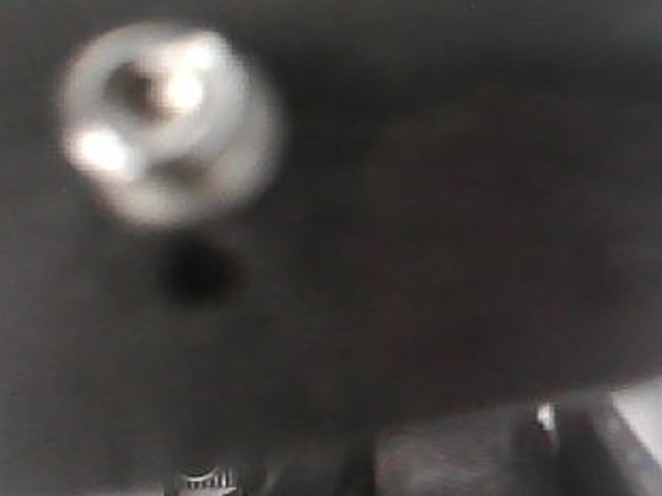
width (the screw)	2.5 cm
